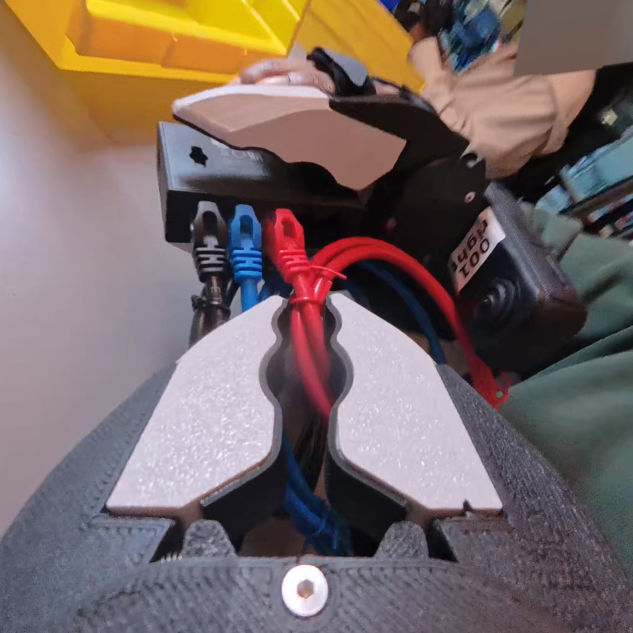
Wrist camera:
lens-to-black switch @ (205, 184) distance:
14.3 centimeters
farther from viewpoint point (268, 431) vs point (312, 433):
point (312, 433)
point (16, 315) camera distance:
16.0 centimeters
